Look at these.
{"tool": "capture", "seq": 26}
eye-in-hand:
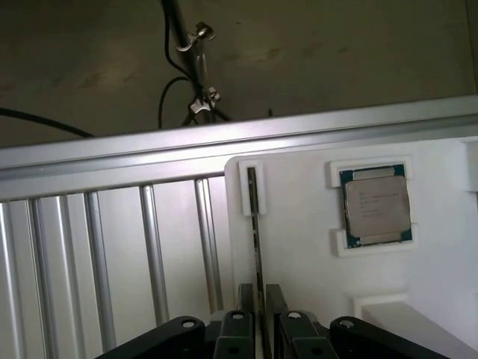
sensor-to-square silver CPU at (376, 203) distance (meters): 0.195
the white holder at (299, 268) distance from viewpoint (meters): 0.205
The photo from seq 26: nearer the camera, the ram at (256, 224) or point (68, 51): ram at (256, 224)
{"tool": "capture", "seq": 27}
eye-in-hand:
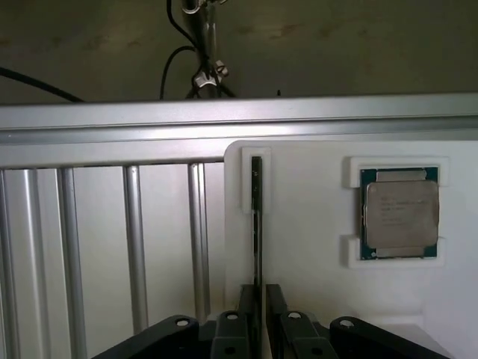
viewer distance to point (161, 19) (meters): 1.010
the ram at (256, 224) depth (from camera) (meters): 0.167
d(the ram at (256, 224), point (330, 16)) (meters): 1.102
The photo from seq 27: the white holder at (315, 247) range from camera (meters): 0.176
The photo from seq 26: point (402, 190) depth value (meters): 0.195
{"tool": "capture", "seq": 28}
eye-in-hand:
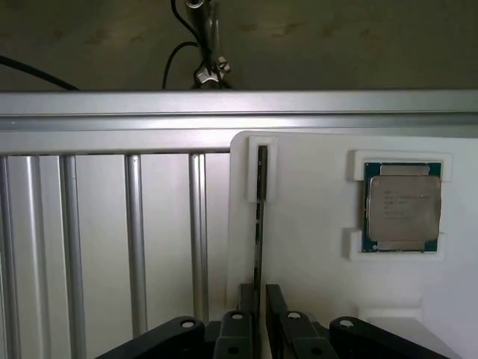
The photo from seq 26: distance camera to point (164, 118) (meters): 1.062
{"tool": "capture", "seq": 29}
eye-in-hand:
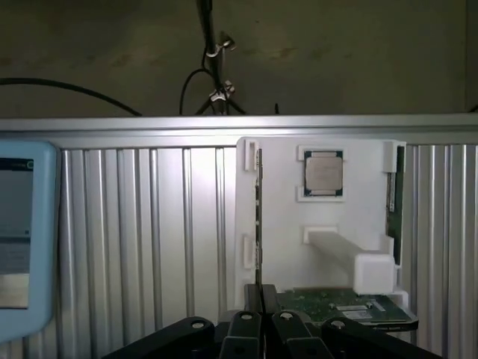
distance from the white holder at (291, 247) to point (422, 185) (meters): 0.182
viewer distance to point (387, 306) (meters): 0.303
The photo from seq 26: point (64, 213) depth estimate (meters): 0.212
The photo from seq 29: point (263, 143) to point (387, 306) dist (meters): 0.218
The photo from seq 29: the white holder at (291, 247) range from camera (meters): 0.347
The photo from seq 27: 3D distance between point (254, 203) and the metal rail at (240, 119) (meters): 0.057
